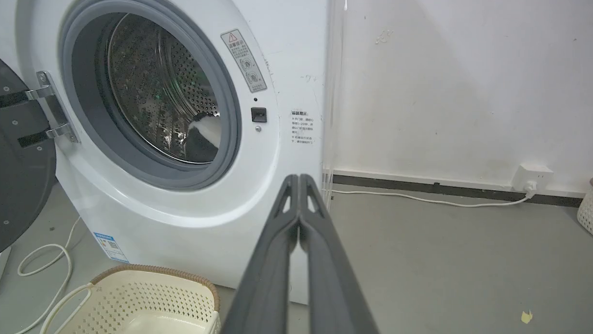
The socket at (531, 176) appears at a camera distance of 30 inches.
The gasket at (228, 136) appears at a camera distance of 15 inches.
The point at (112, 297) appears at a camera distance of 20 inches.
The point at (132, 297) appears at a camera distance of 21 inches.
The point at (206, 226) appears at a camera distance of 19 inches.
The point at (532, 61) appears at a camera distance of 25 inches.
